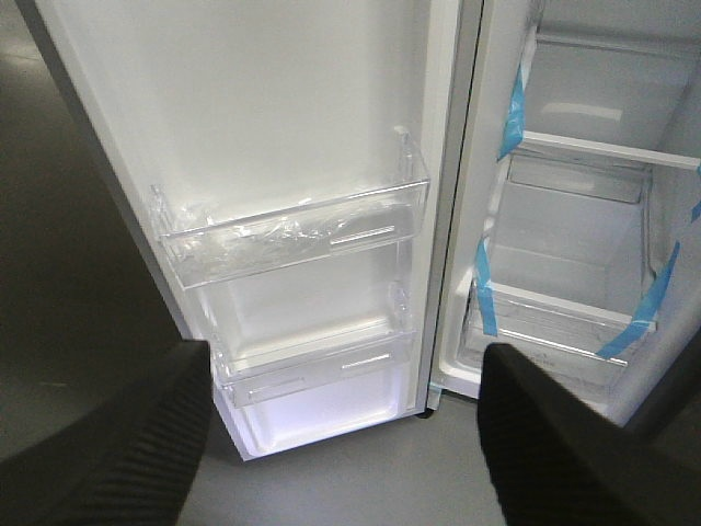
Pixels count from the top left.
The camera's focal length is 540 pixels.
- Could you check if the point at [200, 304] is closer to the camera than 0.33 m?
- No.
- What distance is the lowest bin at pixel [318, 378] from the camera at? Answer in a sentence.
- I'd estimate 0.893 m.
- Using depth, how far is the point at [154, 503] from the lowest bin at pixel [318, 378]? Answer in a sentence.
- It's about 0.833 m.
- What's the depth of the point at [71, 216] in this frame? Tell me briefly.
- 1.553 m.
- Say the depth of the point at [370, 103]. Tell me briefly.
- Roughly 0.606 m.
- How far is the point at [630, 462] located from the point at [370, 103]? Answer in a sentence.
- I get 0.560 m.
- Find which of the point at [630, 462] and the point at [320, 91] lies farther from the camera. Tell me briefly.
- The point at [320, 91].
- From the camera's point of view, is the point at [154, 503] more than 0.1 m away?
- No.
